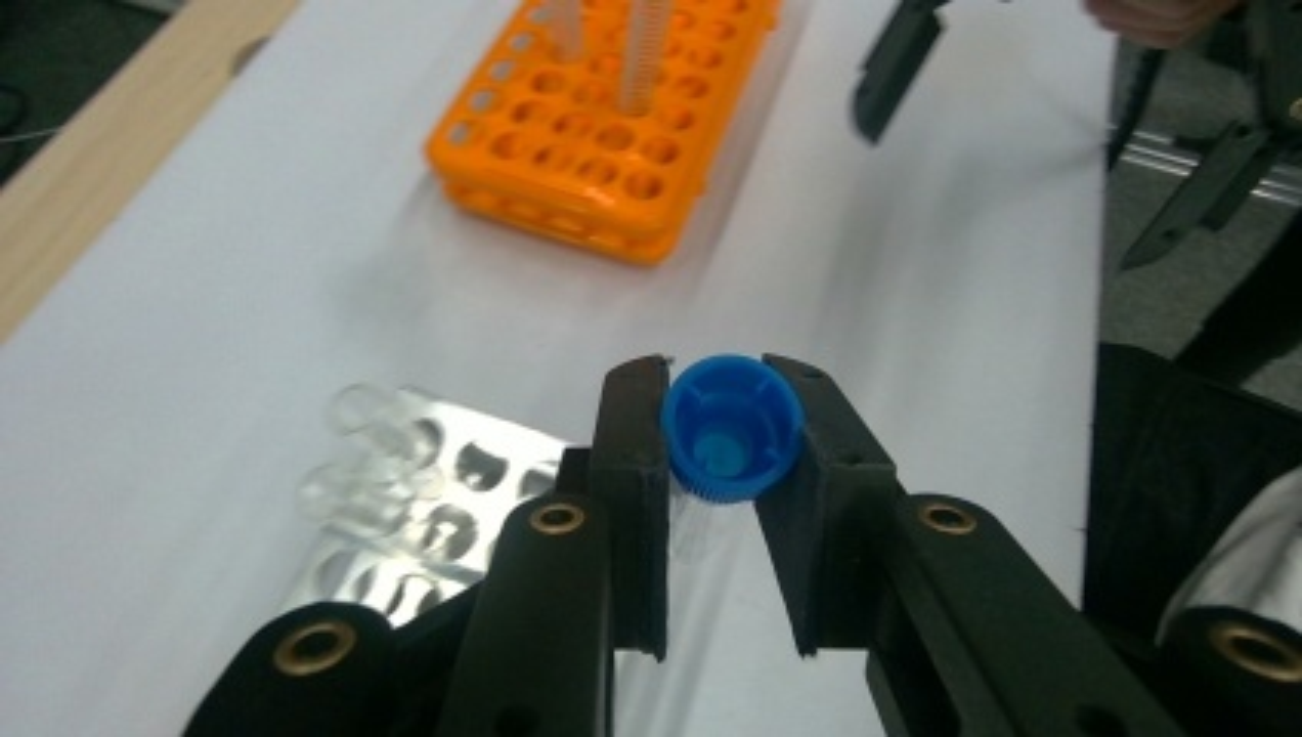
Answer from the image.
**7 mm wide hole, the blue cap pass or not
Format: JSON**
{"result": false}

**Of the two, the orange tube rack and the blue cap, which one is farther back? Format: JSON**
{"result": "orange tube rack"}

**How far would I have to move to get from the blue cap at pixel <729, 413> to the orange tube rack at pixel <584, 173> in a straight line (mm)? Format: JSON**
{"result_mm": 240}

